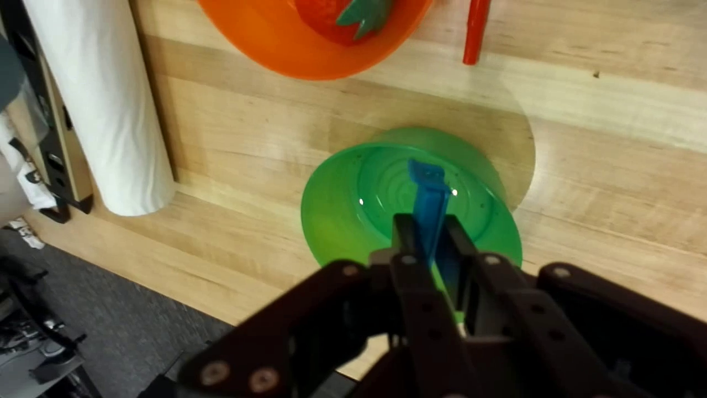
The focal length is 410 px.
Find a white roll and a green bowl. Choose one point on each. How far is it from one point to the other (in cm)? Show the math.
White roll: at (105, 110), depth ≈ 28.2 cm
Green bowl: at (339, 204), depth ≈ 26.7 cm
Gap across the image ≈ 17.6 cm
Depth gap = 28.2 − 26.7 = 1.5 cm
Distance = √(gap across the image² + depth gap²) = √(17.6² + 1.5²) = 17.7 cm
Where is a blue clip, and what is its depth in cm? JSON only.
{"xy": [429, 193], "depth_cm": 14.9}
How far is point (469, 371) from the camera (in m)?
0.074
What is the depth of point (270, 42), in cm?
20.5
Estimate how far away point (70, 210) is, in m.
0.461
